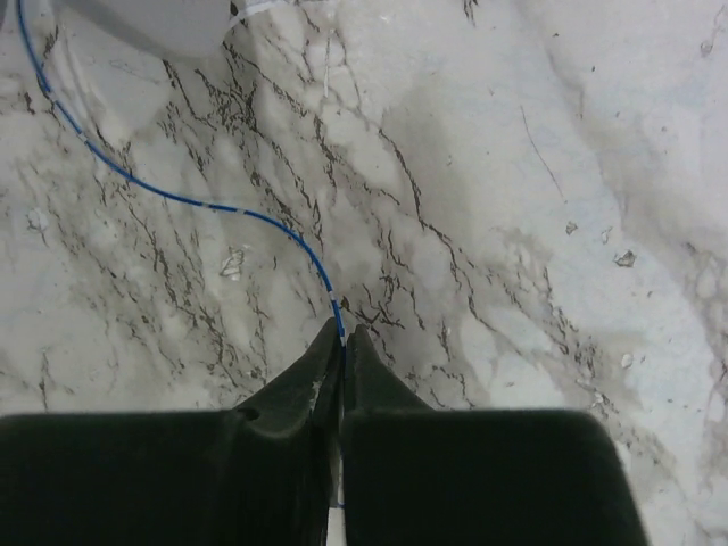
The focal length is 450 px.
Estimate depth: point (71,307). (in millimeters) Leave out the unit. 162
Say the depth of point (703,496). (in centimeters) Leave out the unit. 19.3
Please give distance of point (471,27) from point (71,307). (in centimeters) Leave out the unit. 17.2
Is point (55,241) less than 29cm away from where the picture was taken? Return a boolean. true
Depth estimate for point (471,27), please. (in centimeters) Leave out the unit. 14.6
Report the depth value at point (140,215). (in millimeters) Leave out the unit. 156
